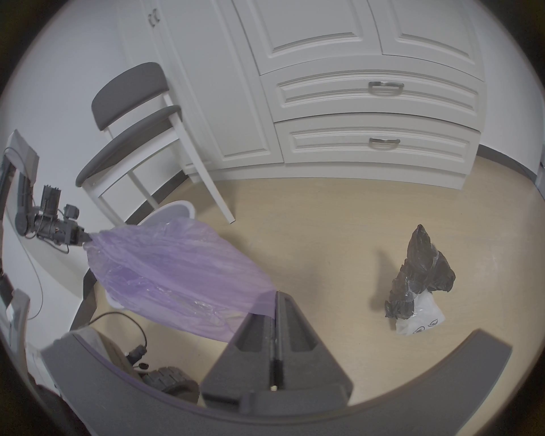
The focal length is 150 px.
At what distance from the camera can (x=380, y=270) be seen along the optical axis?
0.951ft

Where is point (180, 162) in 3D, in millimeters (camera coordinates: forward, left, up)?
(898, 646, 396)

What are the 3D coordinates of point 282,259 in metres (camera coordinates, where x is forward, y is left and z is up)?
(0.393, -0.027, -0.113)

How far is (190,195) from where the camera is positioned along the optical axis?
2.939 feet

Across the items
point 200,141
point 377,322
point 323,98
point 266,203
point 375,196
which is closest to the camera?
point 377,322

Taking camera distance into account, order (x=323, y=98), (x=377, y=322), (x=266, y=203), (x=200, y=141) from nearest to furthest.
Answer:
1. (x=377, y=322)
2. (x=323, y=98)
3. (x=266, y=203)
4. (x=200, y=141)

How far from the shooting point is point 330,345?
0.717ft

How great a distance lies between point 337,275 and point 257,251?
23.3 cm

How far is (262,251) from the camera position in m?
0.43

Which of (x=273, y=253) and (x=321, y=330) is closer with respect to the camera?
(x=321, y=330)

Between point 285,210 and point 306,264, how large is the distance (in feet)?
0.75

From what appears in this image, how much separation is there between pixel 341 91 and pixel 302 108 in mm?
142

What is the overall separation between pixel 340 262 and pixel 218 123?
0.74m

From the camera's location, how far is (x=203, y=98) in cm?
50.8

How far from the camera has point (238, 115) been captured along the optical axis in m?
0.53

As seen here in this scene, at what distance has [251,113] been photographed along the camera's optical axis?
509 mm

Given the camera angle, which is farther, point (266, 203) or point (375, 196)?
point (266, 203)

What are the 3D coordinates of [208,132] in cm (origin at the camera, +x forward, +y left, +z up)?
(64.7, 32.3, 43.3)

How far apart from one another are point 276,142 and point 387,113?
0.42 m

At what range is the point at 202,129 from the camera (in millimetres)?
644

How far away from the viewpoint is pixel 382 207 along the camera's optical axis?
412 millimetres

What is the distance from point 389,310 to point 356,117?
52.8 cm

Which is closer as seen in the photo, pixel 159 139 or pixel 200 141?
pixel 159 139
